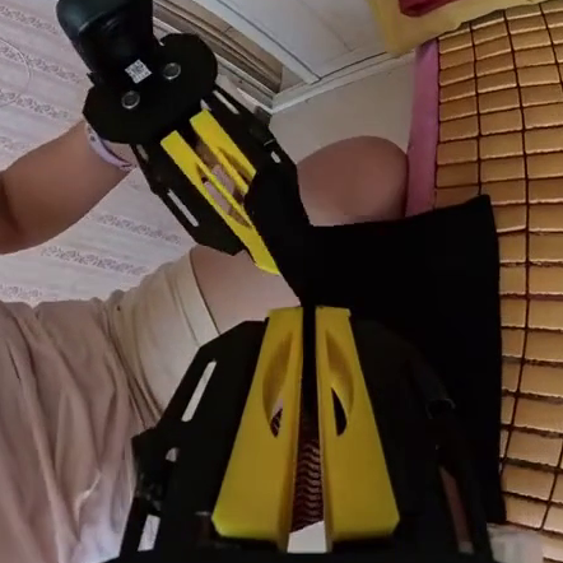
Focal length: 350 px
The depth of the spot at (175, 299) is 301 millimeters.
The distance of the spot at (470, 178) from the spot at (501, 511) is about 237 millimeters.
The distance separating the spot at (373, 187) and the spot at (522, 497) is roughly 262 millimeters.
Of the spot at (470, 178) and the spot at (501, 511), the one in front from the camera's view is the spot at (501, 511).
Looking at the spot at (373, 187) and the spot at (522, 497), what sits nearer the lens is the spot at (522, 497).
